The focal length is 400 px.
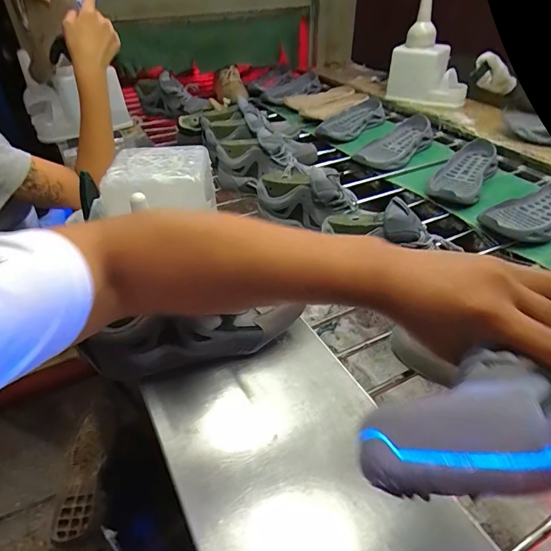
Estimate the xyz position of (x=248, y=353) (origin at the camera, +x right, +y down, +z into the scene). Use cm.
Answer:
(-3.6, 10.4, 53.4)

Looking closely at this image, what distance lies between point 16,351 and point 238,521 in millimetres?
268

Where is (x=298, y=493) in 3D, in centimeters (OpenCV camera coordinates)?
(2.3, 22.0, 40.2)

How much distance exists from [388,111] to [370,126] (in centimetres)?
19.6

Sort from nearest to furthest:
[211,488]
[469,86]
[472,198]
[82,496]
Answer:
1. [211,488]
2. [82,496]
3. [472,198]
4. [469,86]

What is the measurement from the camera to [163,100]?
1.31 metres

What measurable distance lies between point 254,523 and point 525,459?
278 millimetres

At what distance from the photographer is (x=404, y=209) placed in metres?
0.61

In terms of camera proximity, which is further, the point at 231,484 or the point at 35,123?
the point at 35,123

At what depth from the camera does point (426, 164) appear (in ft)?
3.48

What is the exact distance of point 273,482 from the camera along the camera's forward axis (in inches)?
16.21

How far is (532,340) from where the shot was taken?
0.25 m

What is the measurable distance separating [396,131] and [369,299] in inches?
38.79

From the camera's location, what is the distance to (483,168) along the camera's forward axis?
97.1cm

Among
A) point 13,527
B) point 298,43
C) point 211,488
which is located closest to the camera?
point 211,488

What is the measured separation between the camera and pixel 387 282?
0.948 feet

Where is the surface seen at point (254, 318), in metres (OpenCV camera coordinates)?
(-0.027, 0.056, 0.517)

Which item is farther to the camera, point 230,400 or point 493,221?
point 493,221

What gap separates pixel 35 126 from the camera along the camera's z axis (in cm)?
110.2

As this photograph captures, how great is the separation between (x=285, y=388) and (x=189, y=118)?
90.2 cm

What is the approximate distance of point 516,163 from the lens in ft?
3.46

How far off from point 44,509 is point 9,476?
16.1 cm
